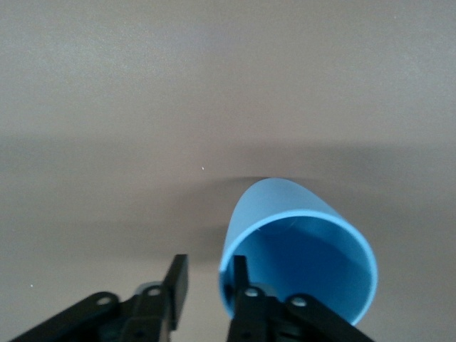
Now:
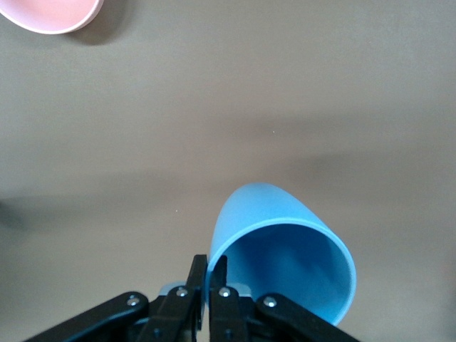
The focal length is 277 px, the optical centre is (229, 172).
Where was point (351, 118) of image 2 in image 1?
[349, 162]
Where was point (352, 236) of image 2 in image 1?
out of view
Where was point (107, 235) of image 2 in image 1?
out of view
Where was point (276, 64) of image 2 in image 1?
[208, 46]
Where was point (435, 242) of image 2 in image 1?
out of view
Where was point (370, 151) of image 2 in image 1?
[380, 224]
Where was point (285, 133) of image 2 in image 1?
[223, 176]
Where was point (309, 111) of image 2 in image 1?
[270, 140]
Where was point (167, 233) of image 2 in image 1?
[15, 322]
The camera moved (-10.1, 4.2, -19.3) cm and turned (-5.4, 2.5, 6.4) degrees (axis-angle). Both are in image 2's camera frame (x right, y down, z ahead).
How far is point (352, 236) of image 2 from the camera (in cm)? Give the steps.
Same point in image 1: out of view, so can't triangulate
Estimated depth ≈ 49.3 cm
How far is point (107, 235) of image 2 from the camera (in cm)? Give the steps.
Same point in image 1: out of view, so can't triangulate
Estimated depth ≈ 46.2 cm
